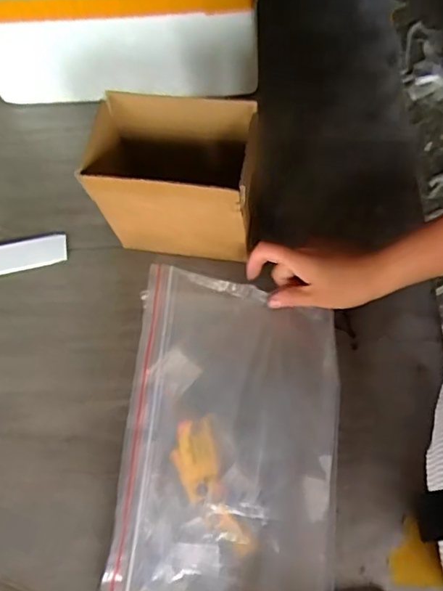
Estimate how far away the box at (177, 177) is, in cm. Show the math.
Edges: (76, 176), (252, 176)
Real size ~ 18.2 cm
Size in the image = 252 - 76 = 176 px
Focal length ~ 530 px
Distance from the camera = focal length * real size / size in the image = 530 * 18.2 / 176 = 54.8 cm
